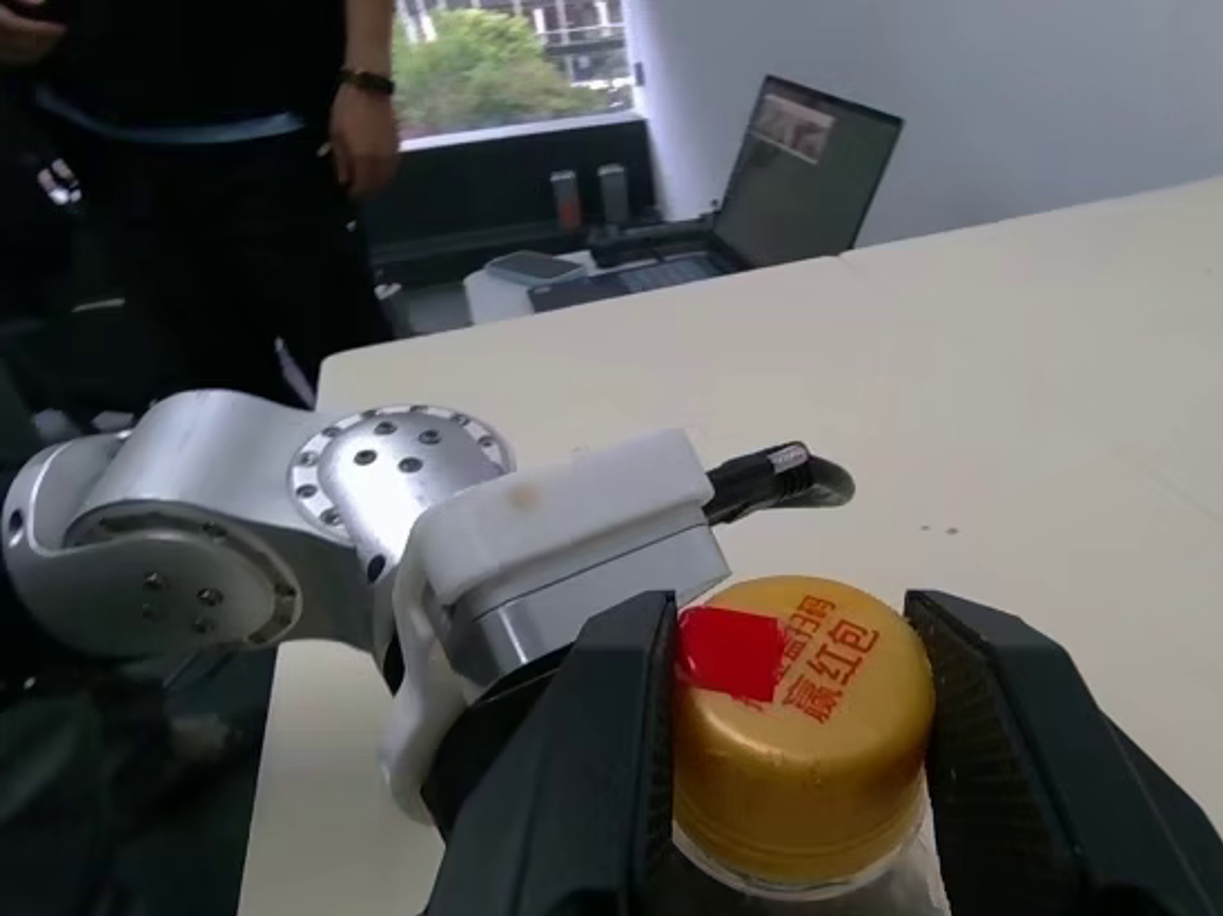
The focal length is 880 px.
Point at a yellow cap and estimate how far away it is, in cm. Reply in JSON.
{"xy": [794, 785], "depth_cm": 7.9}
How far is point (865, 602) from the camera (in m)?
0.095
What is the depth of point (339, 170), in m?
0.919
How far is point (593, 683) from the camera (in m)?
0.076
